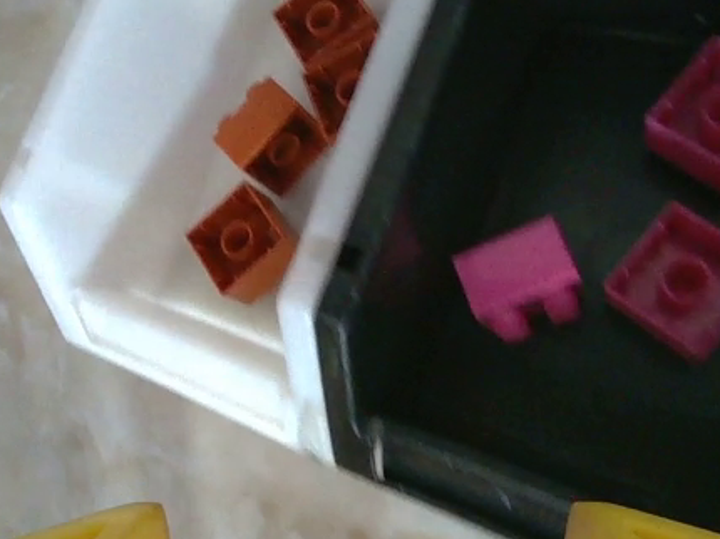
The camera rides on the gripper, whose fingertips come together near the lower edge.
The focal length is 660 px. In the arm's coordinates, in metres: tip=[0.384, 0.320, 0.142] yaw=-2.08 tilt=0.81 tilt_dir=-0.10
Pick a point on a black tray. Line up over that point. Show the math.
Black tray: at (498, 464)
Where the gripper would land: (495, 507)
Gap right in the image ≈ 0.003 m
Gap up in the image ≈ 0.011 m
Image right, in the arm's axes = (cos(yaw), sin(yaw)) = (cos(-2.08), sin(-2.08)) = (-0.487, -0.873)
Image up, in the arm's axes = (-sin(yaw), cos(yaw)) = (0.873, -0.487)
Move = gap right × image right + gap up × image up = 0.003 × (-0.487, -0.873) + 0.011 × (0.873, -0.487) = (0.008, -0.008) m
Target = tip + move = (0.384, 0.320) + (0.008, -0.008) = (0.392, 0.312) m
Distance to move = √(0.008² + (-0.008)²) = 0.011 m
Lined up already (within 0.02 m)? 0.011 < 0.02, so yes
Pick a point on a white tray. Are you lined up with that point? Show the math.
White tray: at (146, 323)
Where the gripper would land: (495, 507)
Gap right in the image ≈ -0.112 m
Gap up in the image ≈ 0.058 m
Image right, in the arm's axes = (cos(yaw), sin(yaw)) = (cos(-2.08), sin(-2.08)) = (-0.487, -0.873)
Image up, in the arm's axes = (-sin(yaw), cos(yaw)) = (0.873, -0.487)
Move = gap right × image right + gap up × image up = -0.112 × (-0.487, -0.873) + 0.058 × (0.873, -0.487) = (0.105, 0.070) m
Target = tip + move = (0.384, 0.320) + (0.105, 0.070) = (0.489, 0.390) m
Distance to move = √(0.105² + 0.070²) = 0.126 m
Lined up (within 0.02 m)? 0.126 ≥ 0.02, so no
